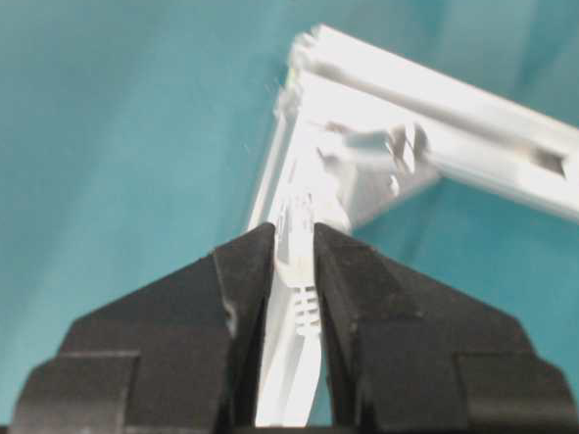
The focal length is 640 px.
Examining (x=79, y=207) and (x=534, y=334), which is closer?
(x=79, y=207)

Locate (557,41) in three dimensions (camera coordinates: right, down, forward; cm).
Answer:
(11.5, -7.5, 27.3)

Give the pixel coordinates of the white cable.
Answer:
(297, 299)

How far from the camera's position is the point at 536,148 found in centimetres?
24.7

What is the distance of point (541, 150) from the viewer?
0.813 ft

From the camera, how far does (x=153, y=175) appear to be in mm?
226

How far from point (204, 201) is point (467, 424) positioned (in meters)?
0.173

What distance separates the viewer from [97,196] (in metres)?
0.220

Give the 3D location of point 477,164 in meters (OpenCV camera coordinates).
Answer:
(0.071, -0.020, 0.239)

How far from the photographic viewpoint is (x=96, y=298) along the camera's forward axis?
0.224 meters

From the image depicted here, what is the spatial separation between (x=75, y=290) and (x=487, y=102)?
0.164 metres

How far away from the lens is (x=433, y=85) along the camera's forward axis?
0.230 m

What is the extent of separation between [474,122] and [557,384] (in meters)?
0.176

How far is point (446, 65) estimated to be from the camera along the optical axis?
258mm

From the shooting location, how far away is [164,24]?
221 mm

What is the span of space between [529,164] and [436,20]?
0.068m
